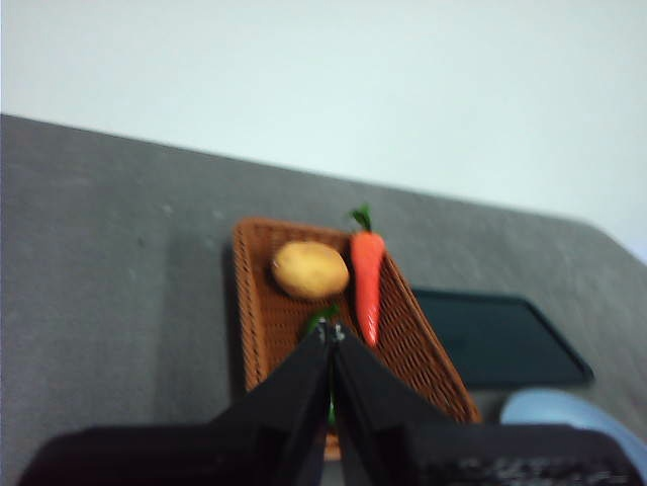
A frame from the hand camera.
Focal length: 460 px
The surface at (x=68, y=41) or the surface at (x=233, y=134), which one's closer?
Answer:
the surface at (x=68, y=41)
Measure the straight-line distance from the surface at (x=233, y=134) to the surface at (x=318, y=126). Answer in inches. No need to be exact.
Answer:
approximately 6 inches
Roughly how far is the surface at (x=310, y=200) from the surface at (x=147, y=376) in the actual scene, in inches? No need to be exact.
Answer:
approximately 17 inches
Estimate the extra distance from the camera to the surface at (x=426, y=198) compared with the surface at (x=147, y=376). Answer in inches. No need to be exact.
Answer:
approximately 21 inches
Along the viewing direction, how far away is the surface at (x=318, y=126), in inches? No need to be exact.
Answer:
approximately 31 inches
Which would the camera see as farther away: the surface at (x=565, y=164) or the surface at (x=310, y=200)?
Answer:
the surface at (x=565, y=164)
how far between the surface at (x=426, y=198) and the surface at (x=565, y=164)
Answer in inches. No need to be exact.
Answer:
approximately 13 inches
